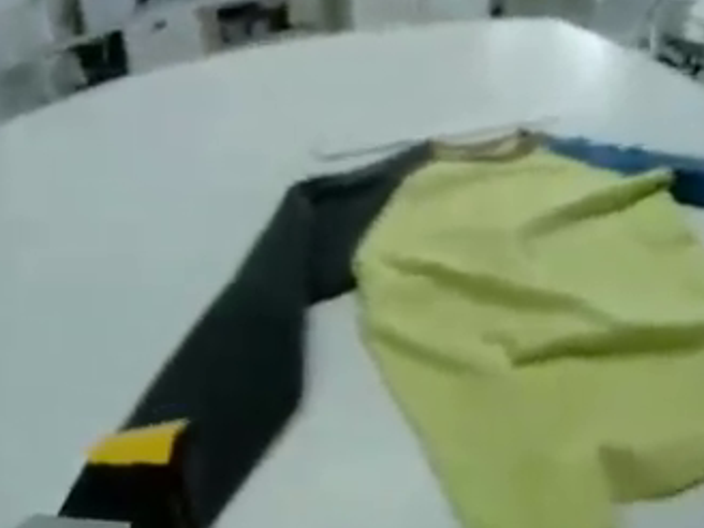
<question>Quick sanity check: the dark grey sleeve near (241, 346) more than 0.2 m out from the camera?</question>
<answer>yep</answer>
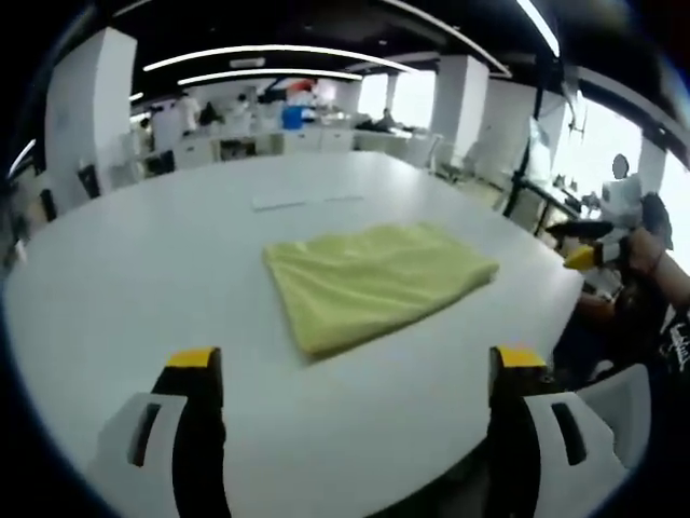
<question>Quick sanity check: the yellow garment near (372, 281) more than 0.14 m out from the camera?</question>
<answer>yep</answer>
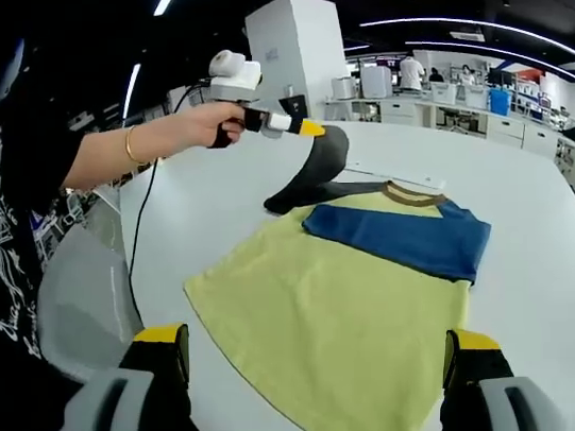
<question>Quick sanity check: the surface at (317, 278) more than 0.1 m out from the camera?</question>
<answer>yep</answer>
